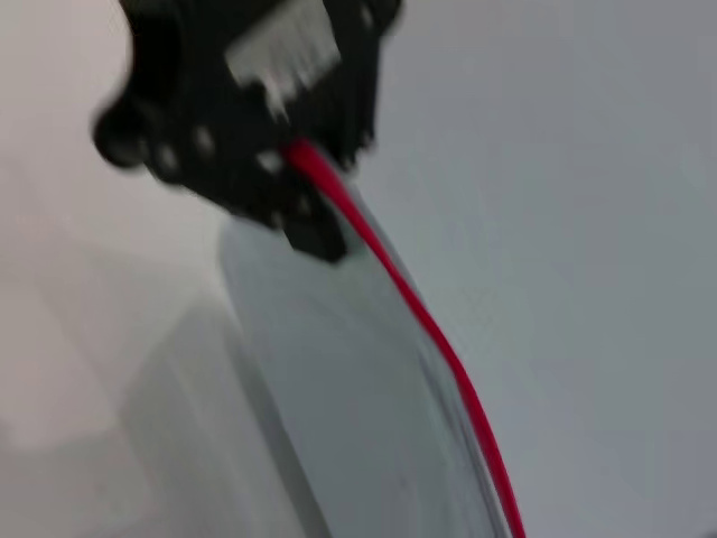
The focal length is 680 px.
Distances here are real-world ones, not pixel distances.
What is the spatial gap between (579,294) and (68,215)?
23.2 cm

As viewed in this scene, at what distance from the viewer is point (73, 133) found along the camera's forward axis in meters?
0.288

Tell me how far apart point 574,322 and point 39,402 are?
233mm

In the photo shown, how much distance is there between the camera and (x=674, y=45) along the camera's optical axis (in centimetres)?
34.4

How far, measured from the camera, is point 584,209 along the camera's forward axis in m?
0.341

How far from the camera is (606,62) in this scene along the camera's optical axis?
0.355m

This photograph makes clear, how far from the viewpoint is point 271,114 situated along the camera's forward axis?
127 mm

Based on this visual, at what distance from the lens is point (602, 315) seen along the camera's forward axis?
32.5 centimetres

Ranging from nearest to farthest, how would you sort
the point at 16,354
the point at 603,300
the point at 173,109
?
the point at 173,109 < the point at 16,354 < the point at 603,300

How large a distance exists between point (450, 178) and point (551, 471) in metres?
0.158

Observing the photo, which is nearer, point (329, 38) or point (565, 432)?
point (329, 38)

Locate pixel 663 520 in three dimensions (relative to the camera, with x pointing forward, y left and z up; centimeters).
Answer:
(29.4, -12.8, -10.8)

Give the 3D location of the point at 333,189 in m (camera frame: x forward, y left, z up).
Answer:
(0.136, 0.007, 0.016)

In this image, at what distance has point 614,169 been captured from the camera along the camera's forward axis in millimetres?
340

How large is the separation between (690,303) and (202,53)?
0.882ft

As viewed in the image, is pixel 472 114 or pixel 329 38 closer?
pixel 329 38

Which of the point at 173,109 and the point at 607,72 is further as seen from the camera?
the point at 607,72

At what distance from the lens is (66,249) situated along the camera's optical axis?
0.868 feet

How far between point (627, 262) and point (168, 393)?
0.713 feet

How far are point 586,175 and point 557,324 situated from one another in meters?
0.078

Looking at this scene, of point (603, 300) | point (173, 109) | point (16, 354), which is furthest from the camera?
point (603, 300)

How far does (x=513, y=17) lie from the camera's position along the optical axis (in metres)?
0.389

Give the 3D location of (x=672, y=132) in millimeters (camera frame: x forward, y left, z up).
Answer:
(334, -150, 67)
